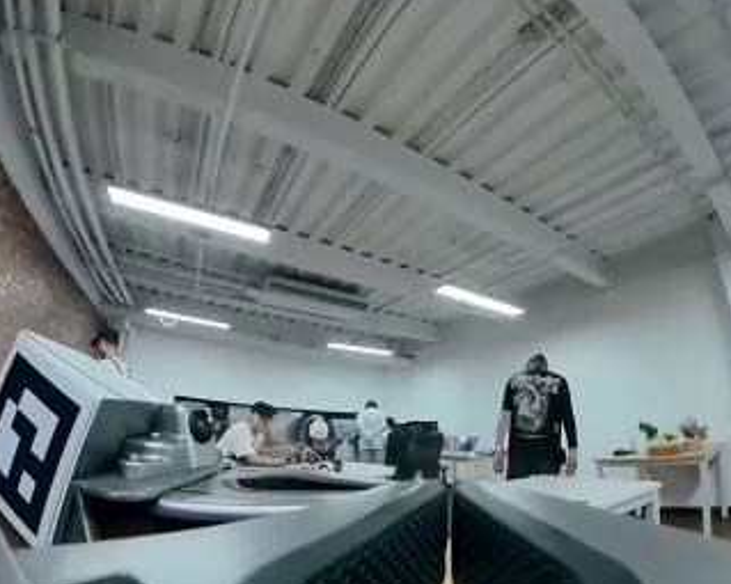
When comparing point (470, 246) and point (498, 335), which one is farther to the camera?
point (498, 335)

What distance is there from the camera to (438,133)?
7.288ft

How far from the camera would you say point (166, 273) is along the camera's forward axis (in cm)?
450.5

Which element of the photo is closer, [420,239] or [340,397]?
[420,239]

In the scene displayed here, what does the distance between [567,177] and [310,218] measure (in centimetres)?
233.9

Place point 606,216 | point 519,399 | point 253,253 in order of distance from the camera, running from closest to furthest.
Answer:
point 519,399
point 606,216
point 253,253

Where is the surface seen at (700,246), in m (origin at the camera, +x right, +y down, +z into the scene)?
(3.285, -0.514, 2.431)

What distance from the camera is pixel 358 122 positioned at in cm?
218.9

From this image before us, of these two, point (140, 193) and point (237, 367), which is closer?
point (140, 193)

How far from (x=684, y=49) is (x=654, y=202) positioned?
1573 millimetres

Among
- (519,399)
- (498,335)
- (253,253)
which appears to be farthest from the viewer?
(498,335)

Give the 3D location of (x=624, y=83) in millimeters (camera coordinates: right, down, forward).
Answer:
(1450, -1283, 1501)

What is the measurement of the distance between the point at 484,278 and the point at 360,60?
309.4 centimetres

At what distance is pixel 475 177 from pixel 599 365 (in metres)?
2.573

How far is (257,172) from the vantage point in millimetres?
2831

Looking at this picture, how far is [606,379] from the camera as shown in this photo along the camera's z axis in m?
3.139

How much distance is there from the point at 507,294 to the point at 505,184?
2.377 m

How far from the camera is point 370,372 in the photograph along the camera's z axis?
18.382 ft

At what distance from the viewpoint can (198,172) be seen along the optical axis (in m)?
2.884

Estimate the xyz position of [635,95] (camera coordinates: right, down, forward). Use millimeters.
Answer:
(1574, -1259, 1540)

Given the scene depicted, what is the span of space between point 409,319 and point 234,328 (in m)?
2.659

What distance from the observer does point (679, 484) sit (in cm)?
215.4

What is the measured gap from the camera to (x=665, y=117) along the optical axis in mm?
1312
